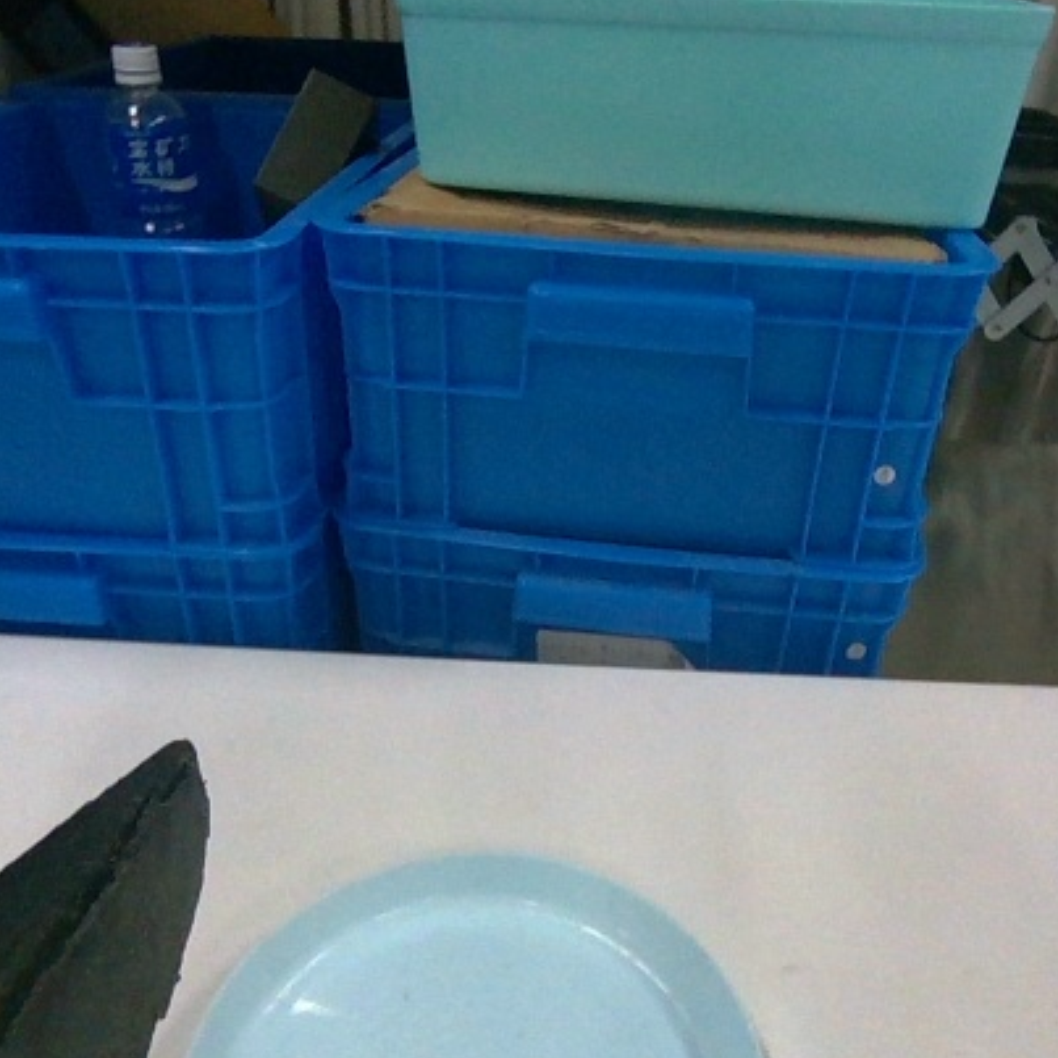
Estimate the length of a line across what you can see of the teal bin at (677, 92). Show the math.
Actual size: about 29.9 cm
Edge pixels: (408, 77), (1016, 113)
Size in pixels = sqrt((1016 - 408)^2 + (113 - 77)^2) = 609 px
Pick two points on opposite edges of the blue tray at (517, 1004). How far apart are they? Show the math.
Actual size: about 17.9 cm
Edge pixels: (213, 1004), (739, 1004)
Size in pixels = 739 - 213 = 526 px
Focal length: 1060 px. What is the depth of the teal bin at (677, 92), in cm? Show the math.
Distance from the camera = focal length * actual size / size in pixels = 1060 * 29.9 / 609 = 52.0 cm
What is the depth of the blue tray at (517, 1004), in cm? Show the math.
Distance from the camera = focal length * actual size / size in pixels = 1060 * 17.9 / 526 = 36.1 cm
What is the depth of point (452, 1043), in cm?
35.3
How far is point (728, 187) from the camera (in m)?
0.536
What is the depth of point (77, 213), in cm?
84.4
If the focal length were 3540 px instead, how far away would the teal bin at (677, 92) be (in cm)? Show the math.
Distance from the camera = focal length * actual size / size in pixels = 3540 * 29.9 / 609 = 173.8 cm
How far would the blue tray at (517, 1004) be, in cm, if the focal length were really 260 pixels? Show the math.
Distance from the camera = focal length * actual size / size in pixels = 260 * 17.9 / 526 = 8.8 cm
